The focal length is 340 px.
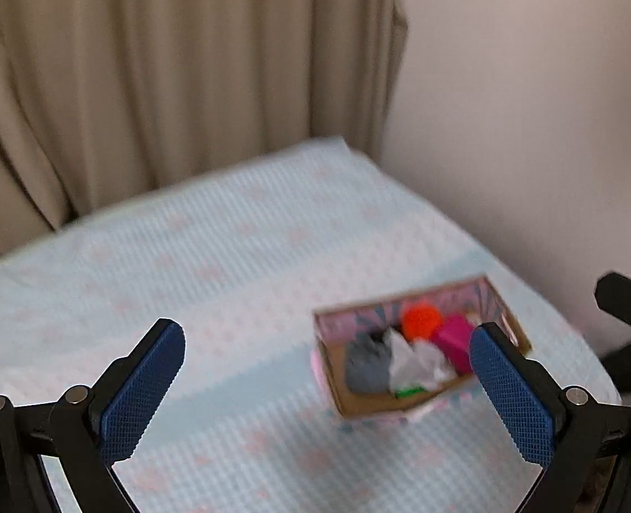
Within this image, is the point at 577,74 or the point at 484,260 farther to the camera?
the point at 484,260

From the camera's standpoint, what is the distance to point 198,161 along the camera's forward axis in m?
0.909

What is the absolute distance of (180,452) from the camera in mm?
445

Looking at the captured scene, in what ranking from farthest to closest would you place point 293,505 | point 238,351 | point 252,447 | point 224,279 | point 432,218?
point 432,218
point 224,279
point 238,351
point 252,447
point 293,505

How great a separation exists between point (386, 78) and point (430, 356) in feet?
2.841

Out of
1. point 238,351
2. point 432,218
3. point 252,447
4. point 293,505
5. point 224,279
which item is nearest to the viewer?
point 293,505

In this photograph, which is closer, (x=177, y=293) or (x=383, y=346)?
(x=383, y=346)

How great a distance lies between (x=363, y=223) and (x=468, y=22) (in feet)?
1.947

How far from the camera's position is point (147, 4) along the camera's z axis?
1.682 feet

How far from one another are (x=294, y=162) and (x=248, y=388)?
616mm

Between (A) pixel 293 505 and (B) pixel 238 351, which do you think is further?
(B) pixel 238 351

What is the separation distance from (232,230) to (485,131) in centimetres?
68.8

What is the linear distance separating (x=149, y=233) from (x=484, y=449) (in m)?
0.812

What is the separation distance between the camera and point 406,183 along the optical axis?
1140mm

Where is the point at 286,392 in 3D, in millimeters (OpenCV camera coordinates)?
(-49, 226, 534)

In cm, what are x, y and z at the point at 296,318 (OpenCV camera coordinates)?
(-3.5, 11.7, 63.0)

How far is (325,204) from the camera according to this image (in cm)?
83.3

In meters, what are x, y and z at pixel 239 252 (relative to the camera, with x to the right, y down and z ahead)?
(-0.166, -0.009, 0.730)

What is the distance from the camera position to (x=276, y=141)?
39.75 inches

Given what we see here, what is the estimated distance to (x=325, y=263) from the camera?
0.720 metres

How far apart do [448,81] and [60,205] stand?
3.632ft

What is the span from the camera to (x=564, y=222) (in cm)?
65.4

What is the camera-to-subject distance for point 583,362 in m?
0.517
